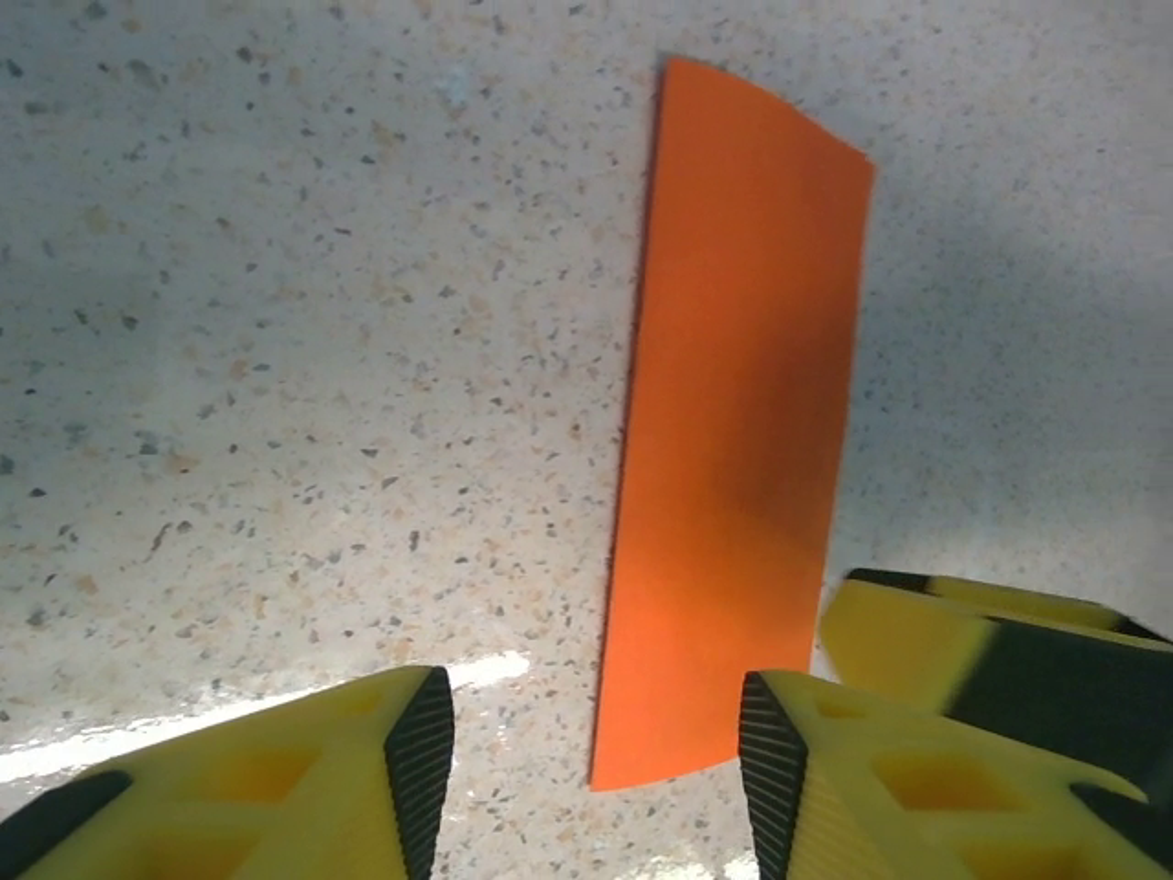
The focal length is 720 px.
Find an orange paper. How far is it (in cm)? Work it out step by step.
Pixel: (759, 197)
Edges: (700, 766), (771, 96)
Size in the image = √((771 − 700)² + (766 − 96)²) = 674 px
Actual size ≈ 20.0 cm
Depth = focal length × actual size ÷ size in the image = 720 × 20.0 ÷ 674 = 21.4 cm
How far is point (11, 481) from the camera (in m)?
0.11
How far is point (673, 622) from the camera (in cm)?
20.4
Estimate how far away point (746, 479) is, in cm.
21.5
